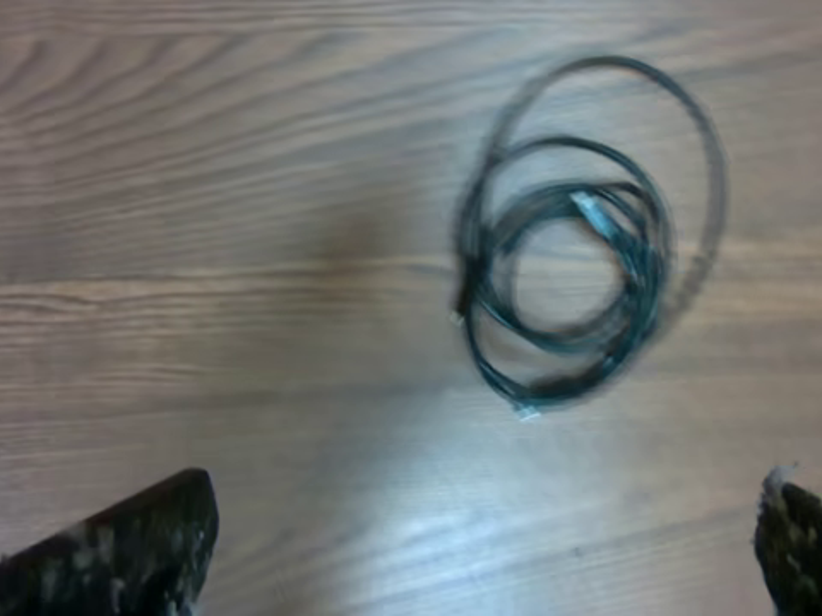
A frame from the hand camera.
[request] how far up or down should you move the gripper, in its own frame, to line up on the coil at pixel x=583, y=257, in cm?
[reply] You'd move 4.4 cm down.
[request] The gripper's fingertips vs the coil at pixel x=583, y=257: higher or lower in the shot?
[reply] In the shot, the gripper's fingertips appear lower than the coil at pixel x=583, y=257.
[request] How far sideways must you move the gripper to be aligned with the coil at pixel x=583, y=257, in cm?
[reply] 5.2 cm right, more or less.
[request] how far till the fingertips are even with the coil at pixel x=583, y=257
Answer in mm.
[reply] 236 mm in the pointing direction.
